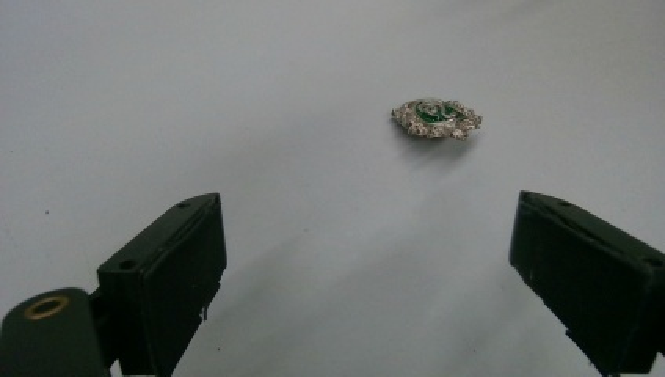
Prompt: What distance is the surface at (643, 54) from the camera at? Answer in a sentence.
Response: Seen from the camera, the surface at (643, 54) lies at a depth of 19 centimeters.

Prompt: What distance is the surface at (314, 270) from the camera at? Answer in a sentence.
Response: Seen from the camera, the surface at (314, 270) lies at a depth of 12 centimeters.

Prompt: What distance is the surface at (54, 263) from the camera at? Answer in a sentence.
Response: Seen from the camera, the surface at (54, 263) lies at a depth of 12 centimeters.

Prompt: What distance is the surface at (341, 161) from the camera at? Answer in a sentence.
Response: Seen from the camera, the surface at (341, 161) lies at a depth of 14 centimeters.

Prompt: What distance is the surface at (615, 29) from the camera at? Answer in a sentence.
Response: Seen from the camera, the surface at (615, 29) lies at a depth of 20 centimeters.

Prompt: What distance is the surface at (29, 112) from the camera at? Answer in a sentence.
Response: Seen from the camera, the surface at (29, 112) lies at a depth of 15 centimeters.

